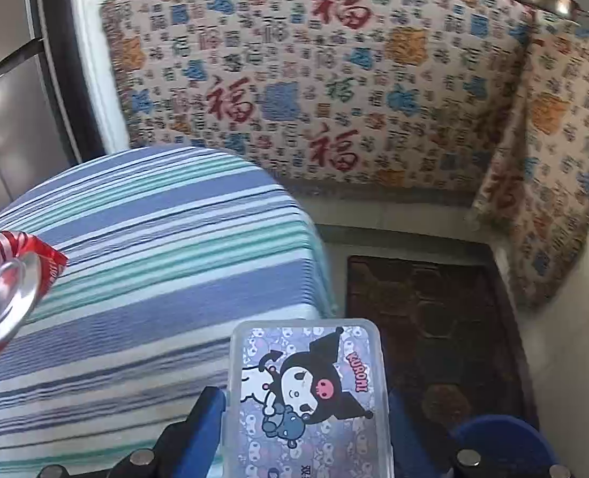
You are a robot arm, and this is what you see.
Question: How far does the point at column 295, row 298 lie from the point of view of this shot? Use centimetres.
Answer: approx. 28.2 cm

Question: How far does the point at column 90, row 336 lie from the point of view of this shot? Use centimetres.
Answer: approx. 25.0 cm

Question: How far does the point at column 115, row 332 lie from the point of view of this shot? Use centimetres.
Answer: approx. 25.5 cm

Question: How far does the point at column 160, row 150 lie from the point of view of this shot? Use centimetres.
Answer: approx. 54.9 cm

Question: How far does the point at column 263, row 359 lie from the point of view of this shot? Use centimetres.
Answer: approx. 11.4 cm

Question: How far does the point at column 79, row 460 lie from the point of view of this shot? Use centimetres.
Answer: approx. 16.2 cm

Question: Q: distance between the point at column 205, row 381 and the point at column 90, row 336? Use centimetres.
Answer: approx. 12.7 cm

